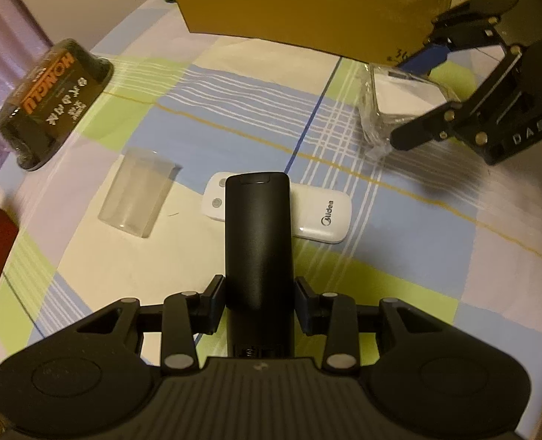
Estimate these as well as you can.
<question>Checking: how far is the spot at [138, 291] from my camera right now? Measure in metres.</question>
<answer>0.206 metres</answer>
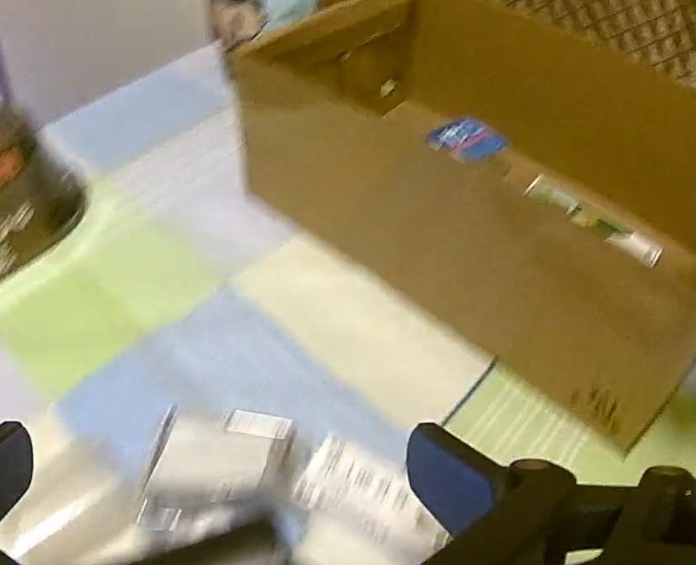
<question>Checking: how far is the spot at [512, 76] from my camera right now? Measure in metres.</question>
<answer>0.489 metres</answer>
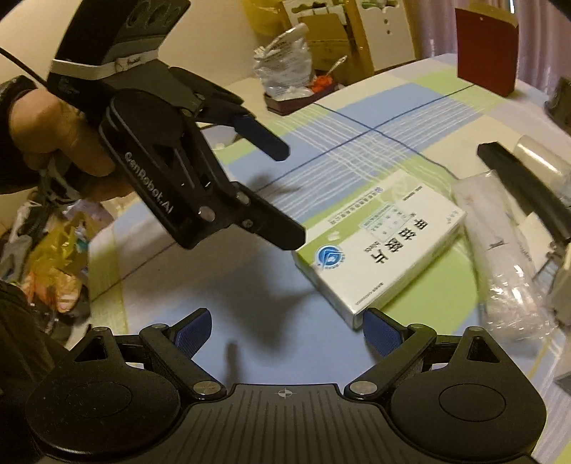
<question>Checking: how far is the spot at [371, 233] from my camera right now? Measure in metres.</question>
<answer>0.174 metres</answer>
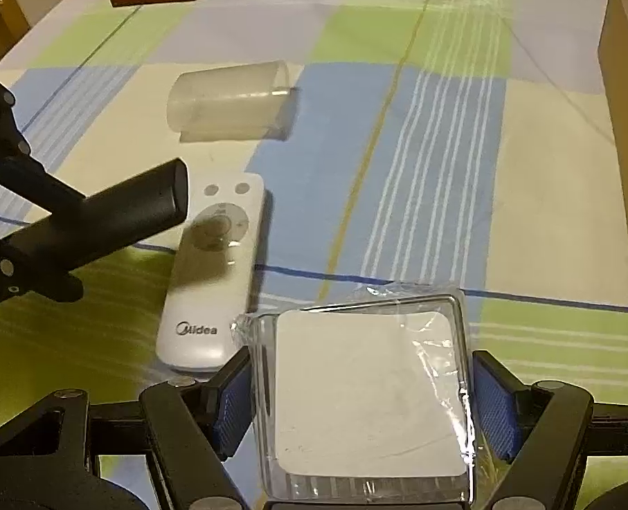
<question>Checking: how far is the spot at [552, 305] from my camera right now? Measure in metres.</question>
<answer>0.221 metres</answer>
